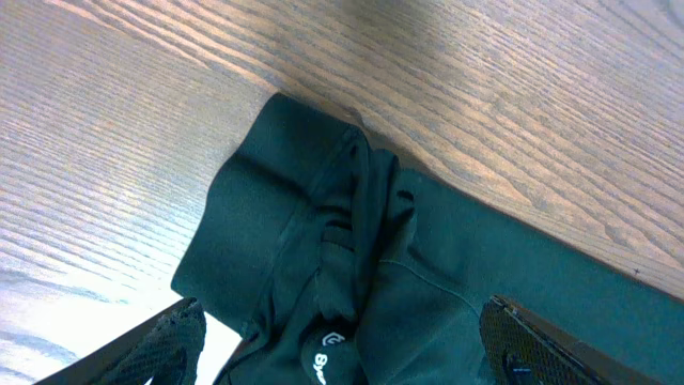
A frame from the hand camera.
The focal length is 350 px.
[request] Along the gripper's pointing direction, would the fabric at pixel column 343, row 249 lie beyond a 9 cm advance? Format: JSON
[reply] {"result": true}
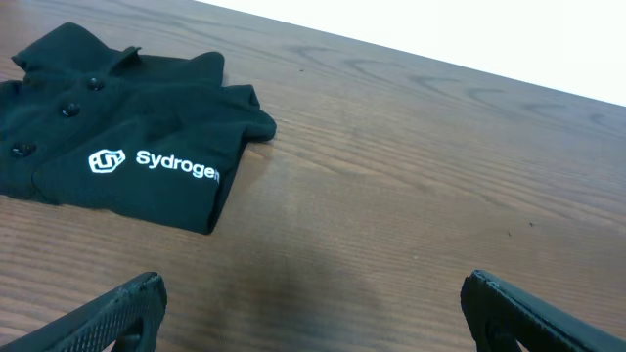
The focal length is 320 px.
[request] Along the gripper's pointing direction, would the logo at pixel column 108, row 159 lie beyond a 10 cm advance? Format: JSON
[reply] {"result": true}
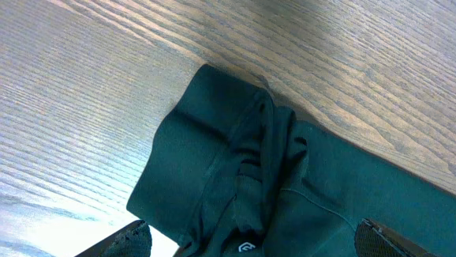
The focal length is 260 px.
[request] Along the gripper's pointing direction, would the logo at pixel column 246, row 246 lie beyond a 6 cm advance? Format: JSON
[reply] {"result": true}
